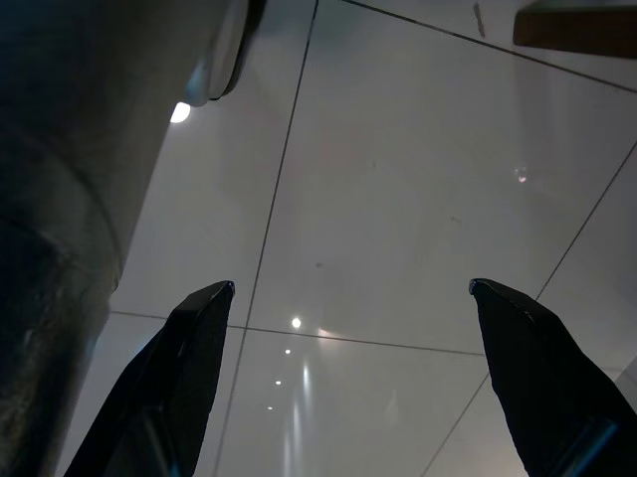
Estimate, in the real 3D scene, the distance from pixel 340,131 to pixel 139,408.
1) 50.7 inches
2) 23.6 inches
2)
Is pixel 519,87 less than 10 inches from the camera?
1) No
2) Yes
1)
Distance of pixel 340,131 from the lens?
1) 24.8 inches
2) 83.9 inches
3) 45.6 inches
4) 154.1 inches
1)
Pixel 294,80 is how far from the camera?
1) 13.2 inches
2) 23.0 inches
2)
